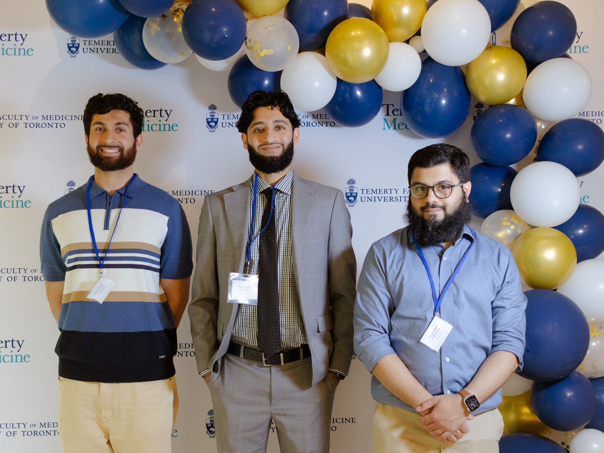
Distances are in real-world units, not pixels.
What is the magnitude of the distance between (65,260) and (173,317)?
567 mm

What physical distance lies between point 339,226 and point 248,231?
41 cm

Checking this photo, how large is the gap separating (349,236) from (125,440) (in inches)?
52.7

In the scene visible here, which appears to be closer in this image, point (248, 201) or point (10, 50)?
point (248, 201)

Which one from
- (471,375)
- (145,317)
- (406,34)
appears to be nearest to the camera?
(471,375)

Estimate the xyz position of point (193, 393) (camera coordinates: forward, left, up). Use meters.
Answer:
(2.79, 0.67, -1.03)

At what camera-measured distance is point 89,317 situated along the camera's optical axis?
1959 millimetres

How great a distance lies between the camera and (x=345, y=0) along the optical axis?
2375 millimetres

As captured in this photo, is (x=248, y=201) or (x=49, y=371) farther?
(x=49, y=371)

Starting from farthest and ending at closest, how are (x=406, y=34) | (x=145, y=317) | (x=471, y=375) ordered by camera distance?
1. (x=406, y=34)
2. (x=145, y=317)
3. (x=471, y=375)

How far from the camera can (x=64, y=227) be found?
205 centimetres

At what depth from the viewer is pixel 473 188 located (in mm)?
2507

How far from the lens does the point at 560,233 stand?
2.28m

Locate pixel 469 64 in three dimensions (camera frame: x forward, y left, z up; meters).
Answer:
(2.51, -0.91, 0.88)

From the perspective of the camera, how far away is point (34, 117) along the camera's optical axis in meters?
2.77

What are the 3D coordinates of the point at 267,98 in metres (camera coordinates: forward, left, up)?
(2.08, 0.16, 0.58)

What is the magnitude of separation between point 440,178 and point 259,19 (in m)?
1.25

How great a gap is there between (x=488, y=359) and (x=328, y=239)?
0.79m

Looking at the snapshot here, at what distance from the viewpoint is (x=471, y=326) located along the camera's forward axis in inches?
66.9

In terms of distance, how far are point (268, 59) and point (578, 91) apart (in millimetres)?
1574

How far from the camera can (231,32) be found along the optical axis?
7.02ft

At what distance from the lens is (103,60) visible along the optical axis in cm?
279

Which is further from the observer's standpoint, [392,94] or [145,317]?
[392,94]
